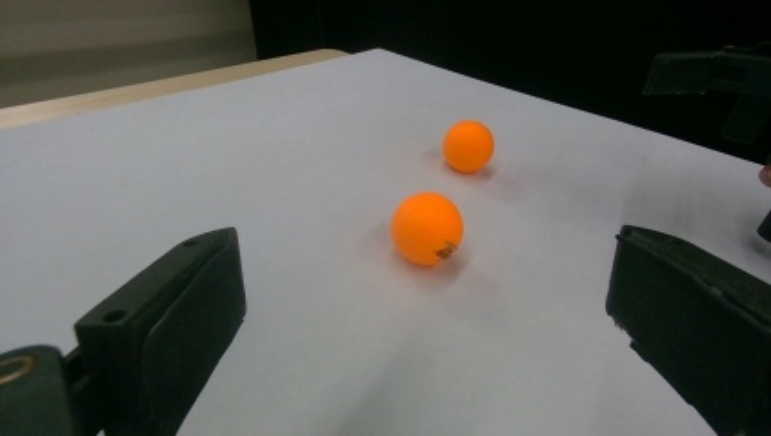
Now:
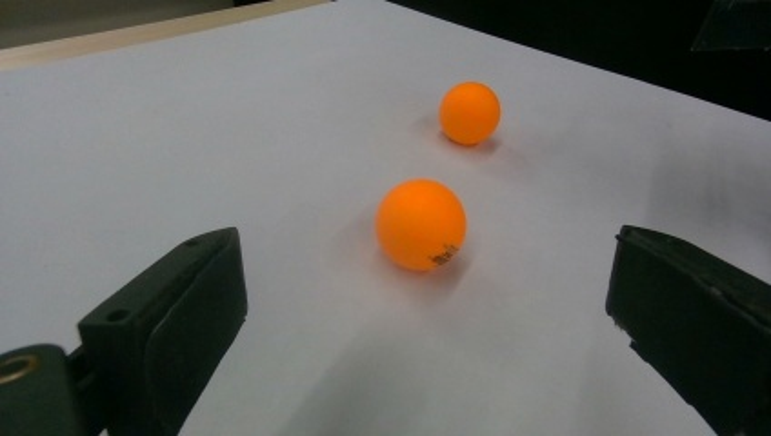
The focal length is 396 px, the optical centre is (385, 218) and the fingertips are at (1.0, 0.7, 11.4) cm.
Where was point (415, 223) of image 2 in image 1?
[422, 223]
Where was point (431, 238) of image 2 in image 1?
[435, 236]
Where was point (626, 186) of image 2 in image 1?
[606, 205]
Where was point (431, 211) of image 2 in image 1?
[435, 214]
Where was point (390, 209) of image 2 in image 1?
[401, 215]
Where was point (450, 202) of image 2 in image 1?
[450, 209]
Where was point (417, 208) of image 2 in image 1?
[423, 212]
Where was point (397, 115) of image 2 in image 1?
[407, 148]
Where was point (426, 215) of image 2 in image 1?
[430, 217]
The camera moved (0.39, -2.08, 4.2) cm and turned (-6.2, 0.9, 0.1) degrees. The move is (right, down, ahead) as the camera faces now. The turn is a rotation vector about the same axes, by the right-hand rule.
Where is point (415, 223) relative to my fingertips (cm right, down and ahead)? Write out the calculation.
Same point in image 1: (422, 223)
Lens distortion: small
With the camera's turn undone = (422, 223) rotated by (6.2, -0.9, -0.1) degrees = (416, 180)
Disparity in y = 180 - 223 = -43 px
Pixels from centre = 180 - 218 = -38 px
Depth = (focal length × move down - pixels from centre × move ahead) / disparity = (396 × (-2.08) - (-38) × 4.2) / (-43) = (-823.68 - (-159.6)) / (-43) = -664.08 / (-43) = 15.4 cm
Right of the camera = (x - centre x) × depth / focal length = (415 - 385) × 15.4 / 396 = 1.2 cm
Down from the camera = (y - centre y) × depth / focal length = (223 - 218) × 15.4 / 396 = 0.2 cm
Offset = (right, down, depth) - fingertips = (1.2, 0.2, 15.4) - (1.0, 0.7, 11.4) = (0.2, -0.5, 4.0) cm
Would the fingertips close on that exact spot? no
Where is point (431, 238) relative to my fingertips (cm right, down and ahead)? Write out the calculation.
Same point in image 1: (435, 236)
Lens distortion: small
With the camera's turn undone = (435, 236) rotated by (6.2, -0.9, -0.1) degrees = (429, 193)
Disparity in y = 193 - 238 = -45 px
Pixels from centre = 193 - 218 = -25 px
Depth = (focal length × move down - pixels from centre × move ahead) / disparity = (396 × (-2.08) - (-25) × 4.2) / (-45) = (-823.68 - (-105)) / (-45) = -718.68 / (-45) = 16.0 cm
Right of the camera = (x - centre x) × depth / focal length = (431 - 385) × 16.0 / 396 = 1.9 cm
Down from the camera = (y - centre y) × depth / focal length = (238 - 218) × 16.0 / 396 = 0.8 cm
Offset = (right, down, depth) - fingertips = (1.9, 0.8, 16.0) - (1.0, 0.7, 11.4) = (0.9, 0.1, 4.6) cm
Would the fingertips close on that exact spot? no
